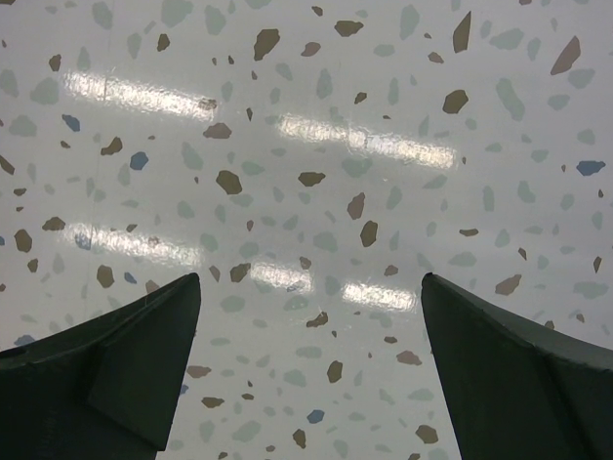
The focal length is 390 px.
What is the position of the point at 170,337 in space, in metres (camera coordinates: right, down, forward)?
(-0.042, 0.033, 0.117)

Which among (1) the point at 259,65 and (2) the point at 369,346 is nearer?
(1) the point at 259,65

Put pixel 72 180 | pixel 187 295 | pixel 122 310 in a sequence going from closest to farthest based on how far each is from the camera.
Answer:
pixel 122 310 → pixel 187 295 → pixel 72 180

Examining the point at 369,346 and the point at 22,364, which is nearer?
the point at 22,364

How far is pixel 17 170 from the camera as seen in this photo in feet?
0.98

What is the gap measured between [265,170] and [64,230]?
170 millimetres

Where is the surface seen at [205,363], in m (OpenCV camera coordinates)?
(-0.085, 0.112, 0.322)

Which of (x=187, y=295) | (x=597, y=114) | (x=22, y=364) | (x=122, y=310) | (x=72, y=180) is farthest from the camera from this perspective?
(x=72, y=180)

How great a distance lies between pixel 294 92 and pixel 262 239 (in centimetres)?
11.2

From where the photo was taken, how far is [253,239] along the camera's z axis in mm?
299

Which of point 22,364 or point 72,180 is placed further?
point 72,180

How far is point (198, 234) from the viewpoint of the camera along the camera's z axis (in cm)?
30.1

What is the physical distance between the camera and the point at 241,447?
1.098ft

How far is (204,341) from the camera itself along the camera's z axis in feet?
1.04

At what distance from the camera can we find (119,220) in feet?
0.99

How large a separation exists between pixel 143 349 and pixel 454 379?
8.9 cm

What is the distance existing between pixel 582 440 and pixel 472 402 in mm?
39

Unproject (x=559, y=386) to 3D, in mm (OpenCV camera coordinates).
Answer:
(44, 27, 65)

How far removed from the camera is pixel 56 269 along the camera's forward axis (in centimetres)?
31.3

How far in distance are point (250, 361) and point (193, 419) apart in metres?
0.08

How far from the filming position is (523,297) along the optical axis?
0.29 m

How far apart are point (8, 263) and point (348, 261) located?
27.8 cm

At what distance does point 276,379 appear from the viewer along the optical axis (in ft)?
1.05
